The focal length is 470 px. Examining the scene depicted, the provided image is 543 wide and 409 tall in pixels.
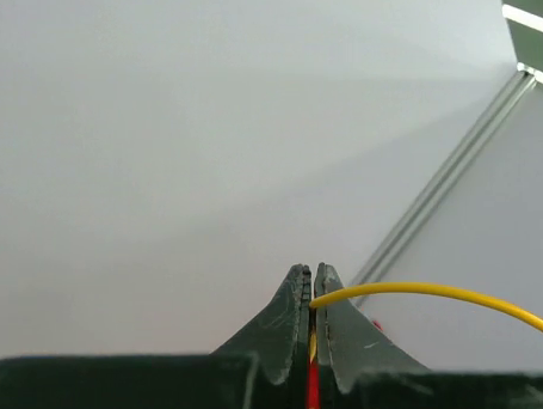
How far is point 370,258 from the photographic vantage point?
0.842 meters

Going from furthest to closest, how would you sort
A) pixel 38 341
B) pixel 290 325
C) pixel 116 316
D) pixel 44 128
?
pixel 116 316 > pixel 38 341 > pixel 44 128 > pixel 290 325

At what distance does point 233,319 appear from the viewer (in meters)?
0.671

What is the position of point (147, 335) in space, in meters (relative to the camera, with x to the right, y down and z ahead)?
(-0.149, 0.158, 0.571)

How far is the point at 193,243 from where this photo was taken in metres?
0.530

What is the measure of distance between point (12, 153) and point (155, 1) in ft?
0.505

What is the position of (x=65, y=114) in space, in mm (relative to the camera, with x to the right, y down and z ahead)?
(-154, -68, 364)

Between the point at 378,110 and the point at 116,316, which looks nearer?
the point at 116,316

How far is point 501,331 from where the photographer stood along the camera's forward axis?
0.719 metres

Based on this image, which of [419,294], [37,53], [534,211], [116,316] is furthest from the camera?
[419,294]

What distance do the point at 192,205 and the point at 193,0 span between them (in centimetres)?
20.2

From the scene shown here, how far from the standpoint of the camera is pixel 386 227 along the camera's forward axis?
0.818 meters

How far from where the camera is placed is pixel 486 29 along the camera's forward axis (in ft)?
2.164

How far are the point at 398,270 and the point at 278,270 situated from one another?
271 mm

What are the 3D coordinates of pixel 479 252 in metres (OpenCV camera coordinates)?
(0.353, 0.082, 0.764)

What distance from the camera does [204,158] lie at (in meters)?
0.472

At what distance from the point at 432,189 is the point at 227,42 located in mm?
526

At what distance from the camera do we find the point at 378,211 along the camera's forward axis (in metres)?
0.764

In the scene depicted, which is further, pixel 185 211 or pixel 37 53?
pixel 185 211

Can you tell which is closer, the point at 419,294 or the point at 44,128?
the point at 44,128

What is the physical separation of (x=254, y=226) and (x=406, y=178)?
0.312 m

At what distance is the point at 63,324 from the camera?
1.568 ft

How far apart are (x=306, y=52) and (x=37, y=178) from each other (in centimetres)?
27.3
